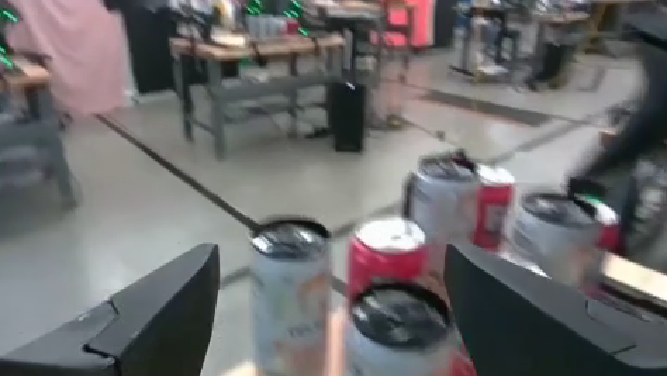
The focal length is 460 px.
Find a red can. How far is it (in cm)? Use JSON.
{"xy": [387, 244], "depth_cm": 36.1}
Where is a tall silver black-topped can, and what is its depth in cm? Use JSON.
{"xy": [290, 265], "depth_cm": 28.4}
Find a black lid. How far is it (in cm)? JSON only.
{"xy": [397, 313], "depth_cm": 23.7}
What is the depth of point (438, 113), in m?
4.664
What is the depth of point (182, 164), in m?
3.592
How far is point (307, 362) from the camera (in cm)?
31.8
